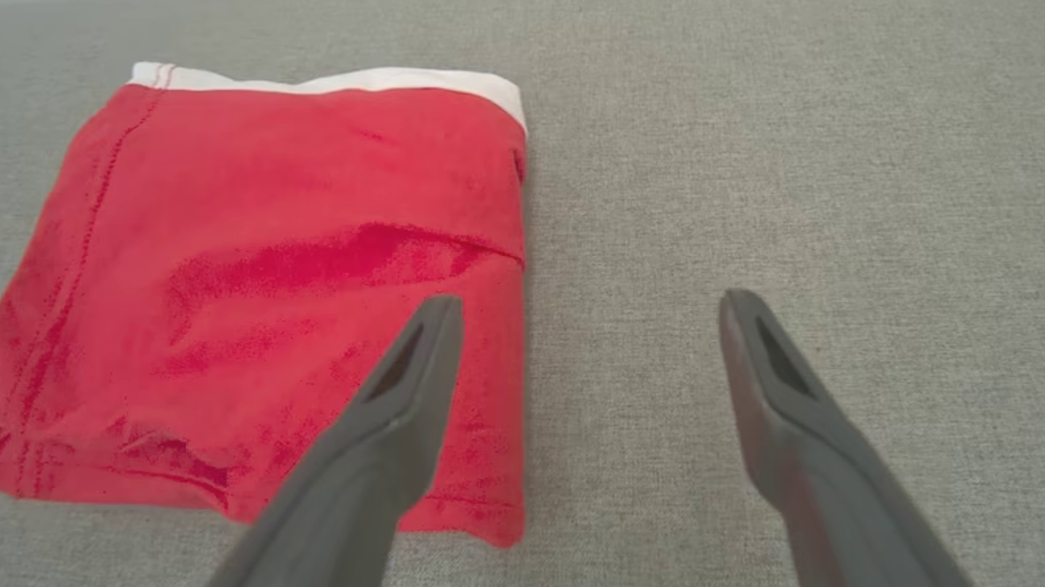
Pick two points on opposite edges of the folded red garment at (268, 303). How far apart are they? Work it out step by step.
Physical span: about 17.0 cm
Opposite edges: (2, 295), (523, 312)
Apparent span = sqrt((523 - 2)^2 + (312 - 295)^2) = 521 px
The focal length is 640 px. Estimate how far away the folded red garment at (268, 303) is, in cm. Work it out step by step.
Distance = focal length * physical span / apparent span = 640 * 17.0 / 521 = 20.9 cm
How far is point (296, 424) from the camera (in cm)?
17.2
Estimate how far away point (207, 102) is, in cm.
23.7
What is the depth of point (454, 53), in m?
0.318
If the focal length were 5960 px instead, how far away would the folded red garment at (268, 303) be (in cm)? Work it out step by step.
Distance = focal length * physical span / apparent span = 5960 * 17.0 / 521 = 194.5 cm
